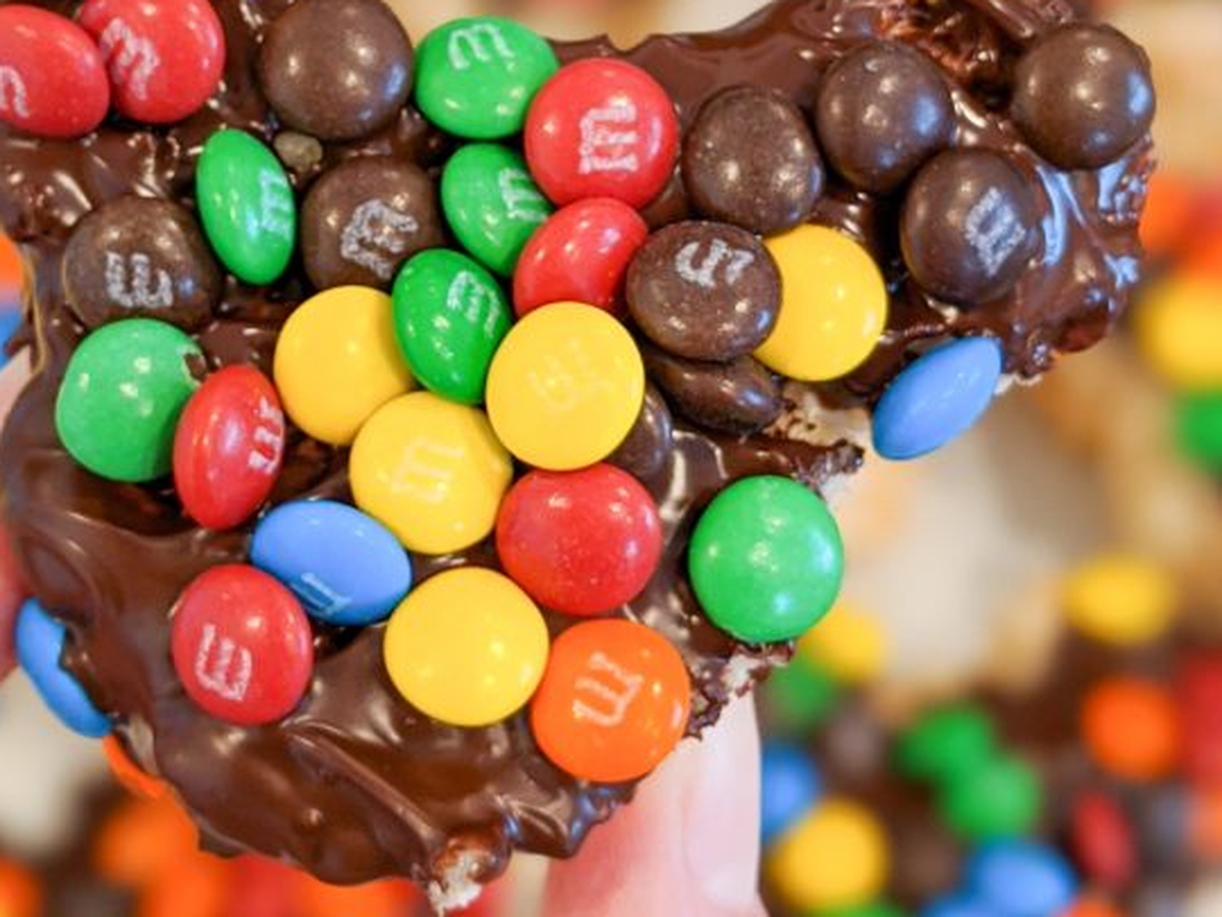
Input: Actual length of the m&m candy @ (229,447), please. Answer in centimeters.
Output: about 1.4 centimeters
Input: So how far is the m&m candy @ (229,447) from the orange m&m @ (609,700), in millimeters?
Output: about 37 millimeters
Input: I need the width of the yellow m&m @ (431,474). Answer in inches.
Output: about 0.5 inches
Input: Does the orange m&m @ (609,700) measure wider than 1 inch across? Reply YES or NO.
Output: NO
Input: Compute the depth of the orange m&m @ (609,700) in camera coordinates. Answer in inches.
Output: about 9.8 inches
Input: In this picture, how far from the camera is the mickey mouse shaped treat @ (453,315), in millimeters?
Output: about 253 millimeters
